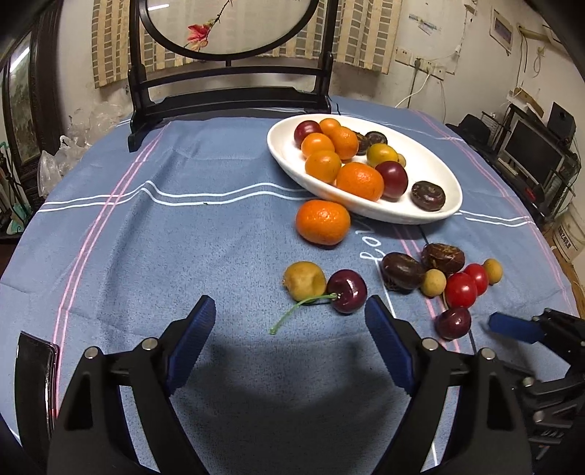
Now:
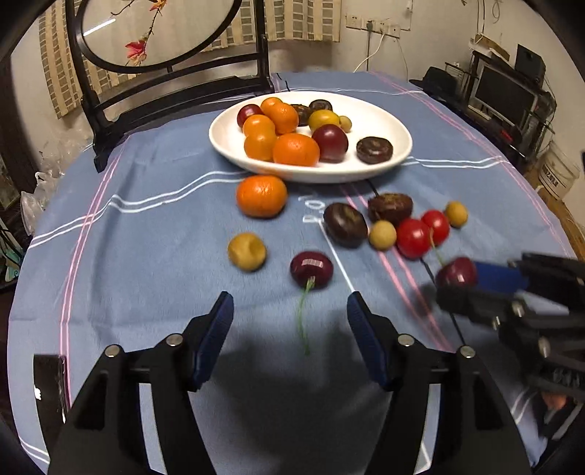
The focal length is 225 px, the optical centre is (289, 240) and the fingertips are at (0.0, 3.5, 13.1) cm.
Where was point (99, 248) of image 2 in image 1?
[121, 237]
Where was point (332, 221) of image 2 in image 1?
[395, 265]
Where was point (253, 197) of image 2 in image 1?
[318, 223]
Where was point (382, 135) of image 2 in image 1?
[436, 182]
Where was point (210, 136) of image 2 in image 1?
[269, 144]
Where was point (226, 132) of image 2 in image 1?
[282, 143]
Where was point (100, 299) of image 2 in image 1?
[115, 298]
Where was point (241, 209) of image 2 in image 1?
[298, 231]
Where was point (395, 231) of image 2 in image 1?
[445, 281]
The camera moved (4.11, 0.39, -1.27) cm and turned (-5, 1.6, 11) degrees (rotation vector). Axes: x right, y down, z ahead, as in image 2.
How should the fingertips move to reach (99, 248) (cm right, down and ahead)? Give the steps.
Same point in image 1: (121, 237)
Lens distortion: too large to triangulate
Estimated depth ≈ 16.2 cm
Right of the camera ≈ -18.7 cm
Down from the camera ≈ 0.8 cm
Offset = (right, down, depth) - fingertips = (-18.7, 0.8, 16.2) - (0.0, 3.5, 13.1) = (-18.7, -2.7, 3.1) cm
Between the fingers? no
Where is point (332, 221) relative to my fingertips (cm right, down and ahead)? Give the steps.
Same point in image 1: (395, 265)
Lens distortion: too large to triangulate
Estimated depth ≈ 16.2 cm
Right of the camera = (x - centre x) * depth / focal length = (332 - 289) * 16.2 / 225 = 3.1 cm
Down from the camera = (y - centre y) * depth / focal length = (221 - 240) * 16.2 / 225 = -1.4 cm
Offset = (right, down, depth) - fingertips = (3.1, -1.4, 16.2) - (0.0, 3.5, 13.1) = (3.1, -4.9, 3.1) cm
Between the fingers? no
